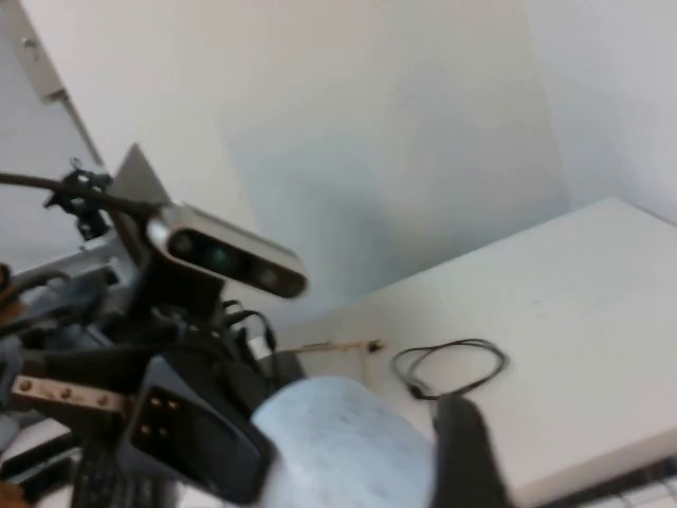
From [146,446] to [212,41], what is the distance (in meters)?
0.94

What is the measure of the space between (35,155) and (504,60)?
119.5 cm

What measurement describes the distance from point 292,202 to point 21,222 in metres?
0.92

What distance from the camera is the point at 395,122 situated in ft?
3.78

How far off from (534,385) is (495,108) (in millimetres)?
599

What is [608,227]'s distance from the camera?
40.03 inches

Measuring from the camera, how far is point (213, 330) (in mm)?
265

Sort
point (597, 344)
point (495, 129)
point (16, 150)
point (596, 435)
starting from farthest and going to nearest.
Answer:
point (16, 150), point (495, 129), point (597, 344), point (596, 435)

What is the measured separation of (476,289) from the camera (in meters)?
1.00

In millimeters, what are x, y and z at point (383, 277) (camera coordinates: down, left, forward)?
(20, -94, 1274)

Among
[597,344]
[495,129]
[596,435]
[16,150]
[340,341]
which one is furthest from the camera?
[16,150]

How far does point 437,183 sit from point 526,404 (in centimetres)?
58.2

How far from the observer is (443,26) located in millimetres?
1091

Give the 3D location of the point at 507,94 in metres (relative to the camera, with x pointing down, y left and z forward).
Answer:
(-0.310, -0.306, 1.156)

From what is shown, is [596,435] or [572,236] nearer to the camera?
[596,435]

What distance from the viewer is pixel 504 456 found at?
2.185ft

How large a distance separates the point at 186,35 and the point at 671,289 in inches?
31.98

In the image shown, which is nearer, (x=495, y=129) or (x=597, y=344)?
(x=597, y=344)

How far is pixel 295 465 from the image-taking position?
7.78 inches

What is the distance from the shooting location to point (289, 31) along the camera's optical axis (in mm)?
1065

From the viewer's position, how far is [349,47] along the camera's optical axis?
108.9 cm

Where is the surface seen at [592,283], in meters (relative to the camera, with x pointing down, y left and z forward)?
(0.021, -0.354, 0.892)

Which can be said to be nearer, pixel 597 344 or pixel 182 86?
pixel 597 344
